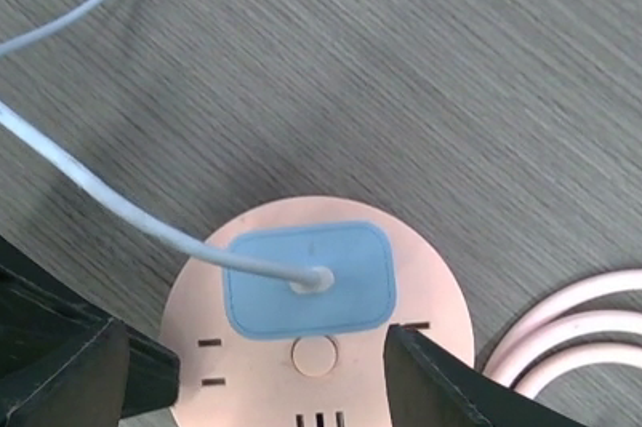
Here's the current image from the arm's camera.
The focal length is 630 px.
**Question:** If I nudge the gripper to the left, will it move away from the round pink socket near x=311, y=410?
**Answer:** yes

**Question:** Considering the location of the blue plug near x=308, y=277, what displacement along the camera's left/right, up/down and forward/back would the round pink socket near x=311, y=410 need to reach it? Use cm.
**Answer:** left by 0.5 centimeters / up by 4.3 centimeters / back by 5.1 centimeters

